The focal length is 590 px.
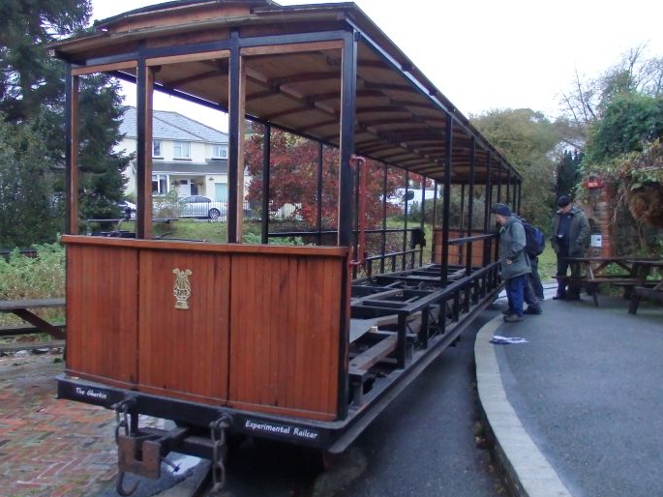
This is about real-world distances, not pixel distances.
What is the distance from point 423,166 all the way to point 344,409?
755 cm

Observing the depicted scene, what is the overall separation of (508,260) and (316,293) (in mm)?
5710

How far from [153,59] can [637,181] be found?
25.8ft

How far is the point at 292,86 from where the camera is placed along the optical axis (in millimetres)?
5035

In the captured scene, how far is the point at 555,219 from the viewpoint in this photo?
35.5ft

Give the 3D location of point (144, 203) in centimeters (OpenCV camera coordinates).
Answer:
(-121, -29, 378)

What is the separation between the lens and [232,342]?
3.38m

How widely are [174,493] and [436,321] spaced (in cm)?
306

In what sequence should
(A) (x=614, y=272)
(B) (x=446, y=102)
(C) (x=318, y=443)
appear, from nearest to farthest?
1. (C) (x=318, y=443)
2. (B) (x=446, y=102)
3. (A) (x=614, y=272)

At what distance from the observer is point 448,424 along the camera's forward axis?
15.9ft

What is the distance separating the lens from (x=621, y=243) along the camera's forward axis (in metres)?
12.0

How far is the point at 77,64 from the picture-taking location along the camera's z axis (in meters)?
3.99

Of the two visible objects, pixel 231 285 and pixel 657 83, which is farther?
pixel 657 83

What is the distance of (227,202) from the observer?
138 inches

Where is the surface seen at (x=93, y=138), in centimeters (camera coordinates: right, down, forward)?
(-727, -336, 1783)

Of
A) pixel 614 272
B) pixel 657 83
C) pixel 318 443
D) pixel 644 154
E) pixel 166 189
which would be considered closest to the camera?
pixel 318 443

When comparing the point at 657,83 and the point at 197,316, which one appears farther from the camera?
the point at 657,83

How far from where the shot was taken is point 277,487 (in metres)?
3.85

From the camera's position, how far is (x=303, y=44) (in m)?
3.26

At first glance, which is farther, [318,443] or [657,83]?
[657,83]

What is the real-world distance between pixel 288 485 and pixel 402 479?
75 centimetres

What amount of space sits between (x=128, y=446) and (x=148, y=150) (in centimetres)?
180

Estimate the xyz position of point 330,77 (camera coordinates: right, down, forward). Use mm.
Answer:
(-8, -1391, 4768)
